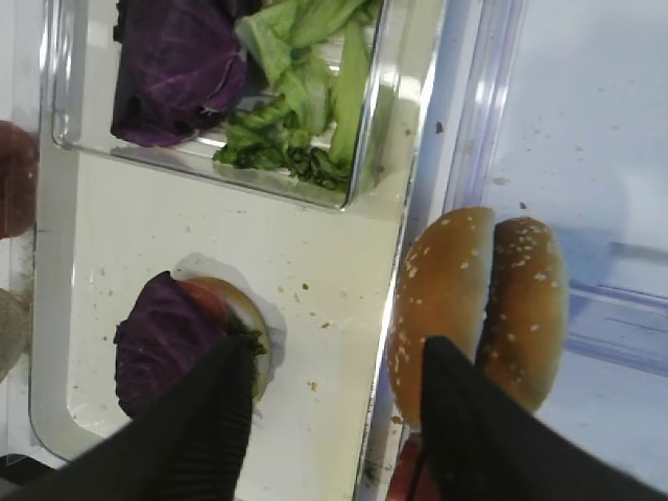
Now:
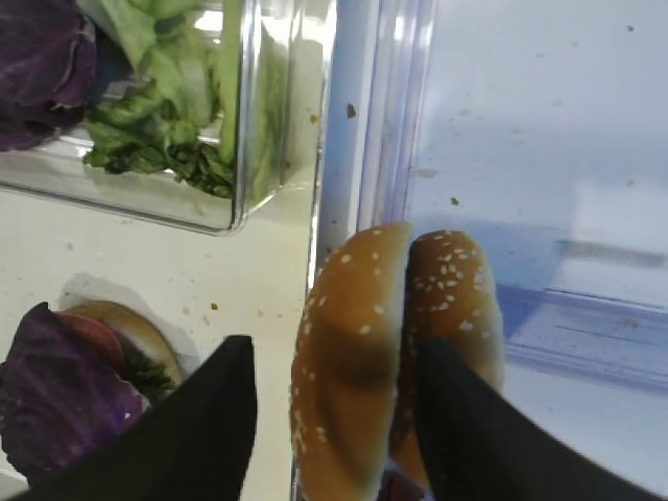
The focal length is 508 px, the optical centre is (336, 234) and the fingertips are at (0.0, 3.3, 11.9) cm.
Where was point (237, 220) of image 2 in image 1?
[349, 202]
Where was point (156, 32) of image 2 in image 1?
[291, 58]
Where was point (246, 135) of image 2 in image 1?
[365, 132]
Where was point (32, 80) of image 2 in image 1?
[189, 89]
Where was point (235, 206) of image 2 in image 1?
[349, 189]
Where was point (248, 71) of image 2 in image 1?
[372, 86]
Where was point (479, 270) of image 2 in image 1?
[550, 240]
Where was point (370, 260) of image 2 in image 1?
[466, 221]
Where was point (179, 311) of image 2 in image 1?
[274, 289]
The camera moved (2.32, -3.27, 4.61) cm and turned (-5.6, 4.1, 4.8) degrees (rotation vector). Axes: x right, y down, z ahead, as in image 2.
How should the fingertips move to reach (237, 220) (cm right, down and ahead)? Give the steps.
Same point in image 1: (349, 202)
Lens distortion: small
Corrected for the turn = (349, 202) rotated by (5.6, -4.1, -4.8) degrees = (308, 152)
Disparity in x = 308 − 237 = 71 px
Pixels from centre = 308 − 336 = -28 px
Depth = (focal length × move right − pixels from centre × move ahead) / disparity = (508 × 2.32 − (-28) × 4.61) / 71 = (1178.56 − (-129.08)) / 71 = 1307.64 / 71 = 18.4 cm
Right of the camera = (x − centre x) × depth / focal length = (237 − 336) × 18.4 / 508 = -3.6 cm
Down from the camera = (y − centre y) × depth / focal length = (220 − 234) × 18.4 / 508 = -0.5 cm
Offset = (right, down, depth) − fingertips = (-3.6, -0.5, 18.4) − (0.0, 3.3, 11.9) = (-3.6, -3.8, 6.5) cm
Would the fingertips close on that exact spot? no
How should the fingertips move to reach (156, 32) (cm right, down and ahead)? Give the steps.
Same point in image 1: (291, 58)
Lens distortion: small
Corrected for the turn = (291, 58) rotated by (5.6, -4.1, -4.8) degrees = (234, 4)
Disparity in x = 234 − 156 = 78 px
Pixels from centre = 234 − 336 = -102 px
Depth = (focal length × move right − pixels from centre × move ahead) / disparity = (508 × 2.32 − (-102) × 4.61) / 78 = (1178.56 − (-470.22)) / 78 = 1648.78 / 78 = 21.1 cm
Right of the camera = (x − centre x) × depth / focal length = (156 − 336) × 21.1 / 508 = -7.5 cm
Down from the camera = (y − centre y) × depth / focal length = (32 − 234) × 21.1 / 508 = -8.4 cm
Offset = (right, down, depth) − fingertips = (-7.5, -8.4, 21.1) − (0.0, 3.3, 11.9) = (-7.5, -11.7, 9.2) cm
Would the fingertips close on that exact spot? no
